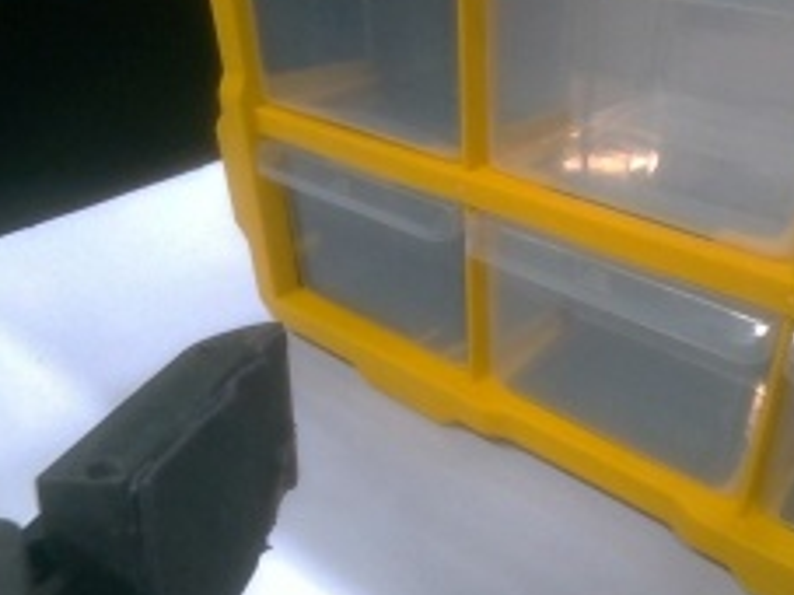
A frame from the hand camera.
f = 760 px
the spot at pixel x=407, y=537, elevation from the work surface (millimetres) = 0
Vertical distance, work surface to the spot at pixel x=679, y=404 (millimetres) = 54
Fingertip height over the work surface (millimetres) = 160
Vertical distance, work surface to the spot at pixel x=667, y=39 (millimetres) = 174
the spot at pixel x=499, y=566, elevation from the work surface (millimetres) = 0
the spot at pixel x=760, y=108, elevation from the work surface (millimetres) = 161
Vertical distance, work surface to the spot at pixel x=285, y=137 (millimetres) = 109
